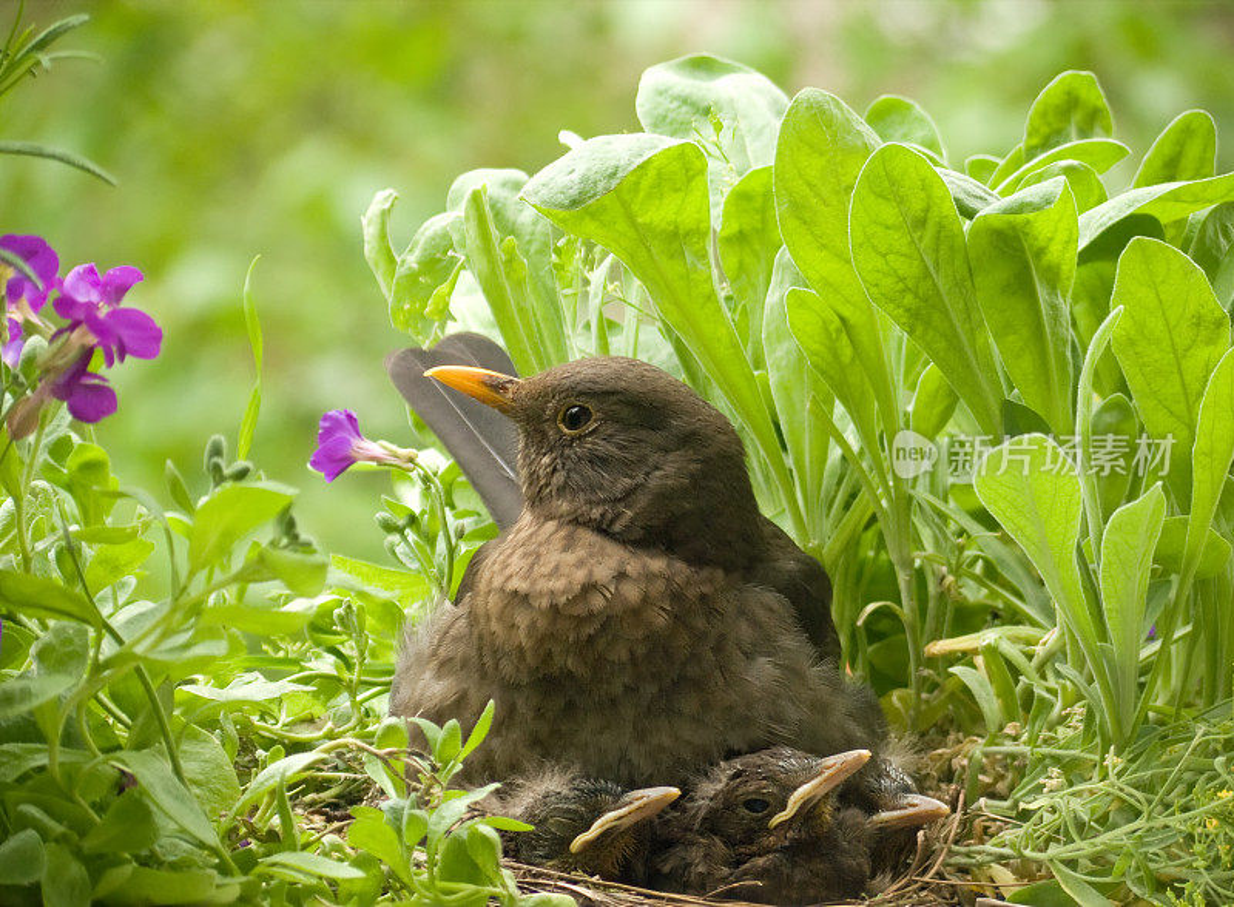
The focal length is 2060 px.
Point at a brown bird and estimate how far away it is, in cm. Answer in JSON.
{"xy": [631, 594], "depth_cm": 42.2}
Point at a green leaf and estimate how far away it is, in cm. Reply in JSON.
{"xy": [662, 258], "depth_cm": 43.6}
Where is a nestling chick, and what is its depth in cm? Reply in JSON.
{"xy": [583, 824], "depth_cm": 40.5}
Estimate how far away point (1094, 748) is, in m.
0.405
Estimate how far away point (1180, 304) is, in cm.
39.0
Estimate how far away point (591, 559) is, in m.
0.430
